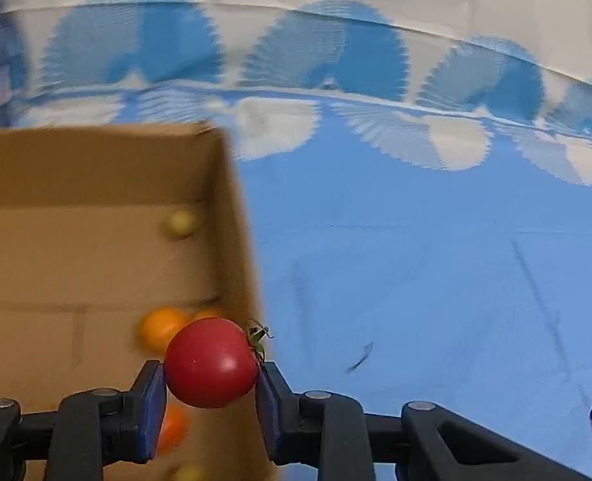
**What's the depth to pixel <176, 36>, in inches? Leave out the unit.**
24.4

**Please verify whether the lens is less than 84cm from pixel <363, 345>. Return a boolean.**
true

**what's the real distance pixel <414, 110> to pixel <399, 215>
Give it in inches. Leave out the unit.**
10.2

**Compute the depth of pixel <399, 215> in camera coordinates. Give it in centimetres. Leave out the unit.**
59.6

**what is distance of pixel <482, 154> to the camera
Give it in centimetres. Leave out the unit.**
72.3

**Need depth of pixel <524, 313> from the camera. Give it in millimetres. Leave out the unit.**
524

